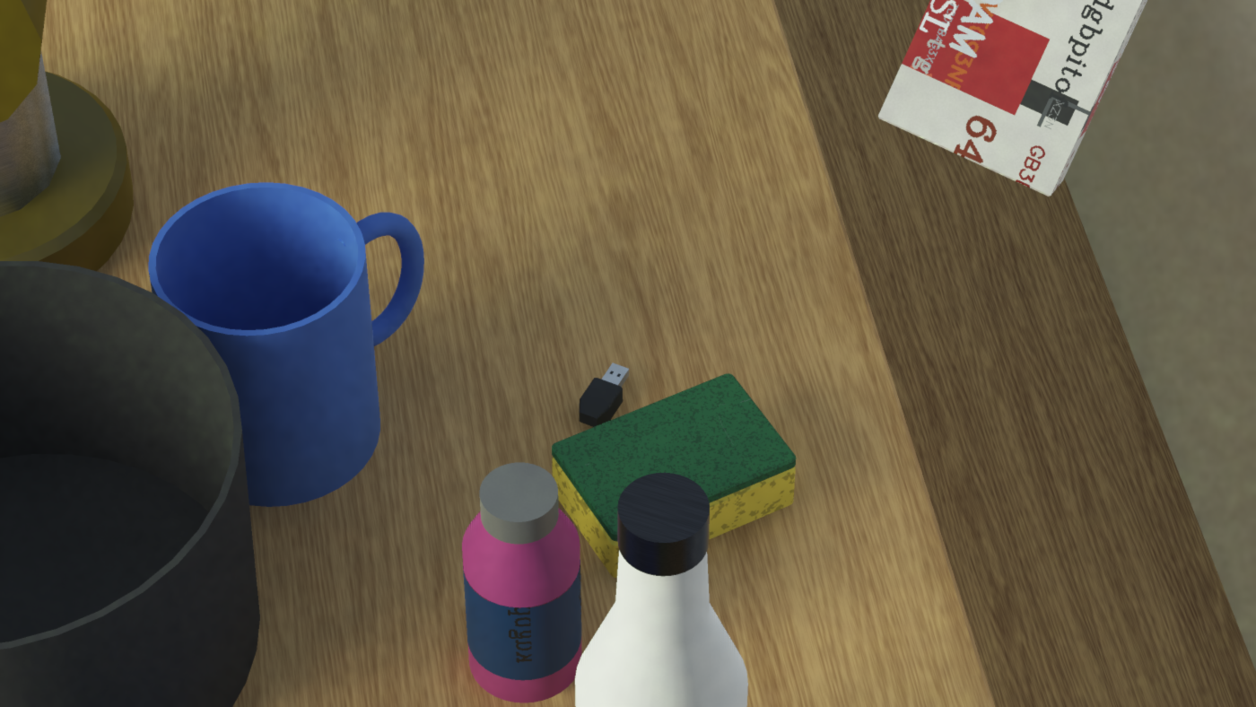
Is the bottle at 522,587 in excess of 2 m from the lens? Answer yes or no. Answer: no
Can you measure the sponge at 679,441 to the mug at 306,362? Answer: 0.16 m
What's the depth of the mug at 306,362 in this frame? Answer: 1.25 m
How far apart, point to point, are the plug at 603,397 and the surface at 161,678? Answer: 0.26 m
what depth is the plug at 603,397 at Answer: 1.34 m
